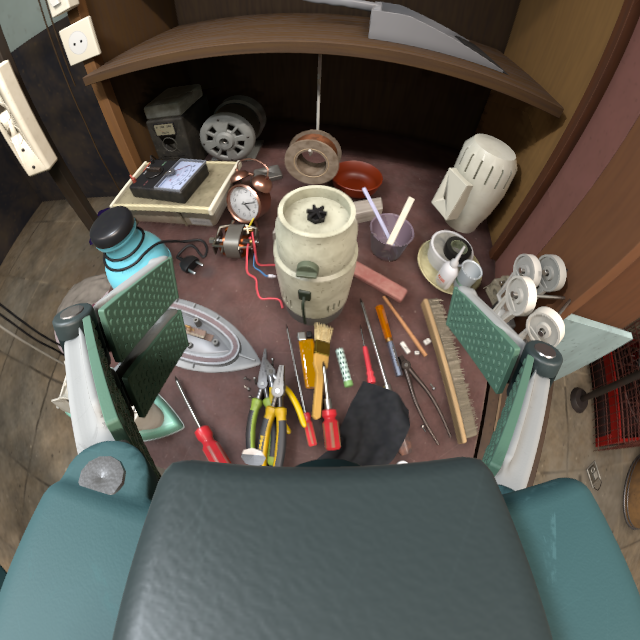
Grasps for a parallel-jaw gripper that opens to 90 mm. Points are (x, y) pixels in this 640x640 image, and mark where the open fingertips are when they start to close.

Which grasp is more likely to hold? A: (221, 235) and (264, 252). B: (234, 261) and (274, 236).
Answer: A

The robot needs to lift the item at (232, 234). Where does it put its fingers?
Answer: [[223, 234], [261, 255]]

